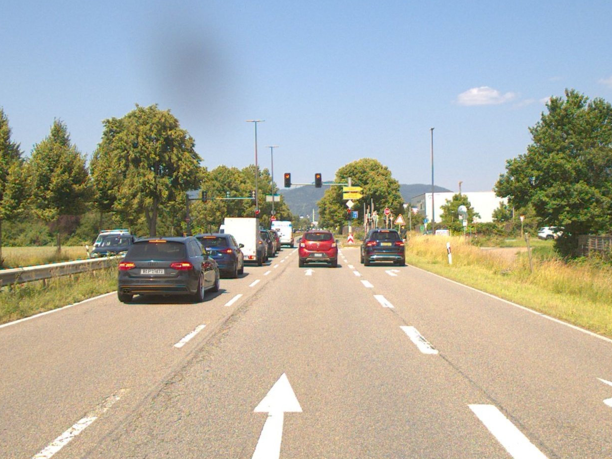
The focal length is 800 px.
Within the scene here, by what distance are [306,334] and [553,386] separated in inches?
193

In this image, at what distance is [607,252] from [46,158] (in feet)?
148

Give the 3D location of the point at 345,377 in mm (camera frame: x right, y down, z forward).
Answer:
(424, 1511, 8600)

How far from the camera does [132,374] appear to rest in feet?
29.3

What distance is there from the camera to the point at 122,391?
7822 millimetres

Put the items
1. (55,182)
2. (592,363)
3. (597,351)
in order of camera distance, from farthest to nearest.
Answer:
1. (55,182)
2. (597,351)
3. (592,363)

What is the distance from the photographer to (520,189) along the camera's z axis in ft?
143

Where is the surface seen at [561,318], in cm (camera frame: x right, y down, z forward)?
(466, 154, 1443)

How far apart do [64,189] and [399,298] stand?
51821 mm

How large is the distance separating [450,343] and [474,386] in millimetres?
3305

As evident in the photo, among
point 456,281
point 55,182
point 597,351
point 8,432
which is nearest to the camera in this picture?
point 8,432

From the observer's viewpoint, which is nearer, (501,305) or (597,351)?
(597,351)

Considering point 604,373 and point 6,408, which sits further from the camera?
point 604,373

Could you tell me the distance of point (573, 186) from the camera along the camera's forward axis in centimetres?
4240

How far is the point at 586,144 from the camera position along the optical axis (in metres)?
42.2

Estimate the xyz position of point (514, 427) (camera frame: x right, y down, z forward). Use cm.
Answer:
(167, 151, 637)

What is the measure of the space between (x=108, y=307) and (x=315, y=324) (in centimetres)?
528

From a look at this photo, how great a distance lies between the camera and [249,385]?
816cm

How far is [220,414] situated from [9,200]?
162 ft

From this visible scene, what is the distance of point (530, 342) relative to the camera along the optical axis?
36.8ft

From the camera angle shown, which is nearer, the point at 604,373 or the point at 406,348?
the point at 604,373

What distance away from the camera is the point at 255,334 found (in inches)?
482

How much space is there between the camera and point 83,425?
21.4 ft
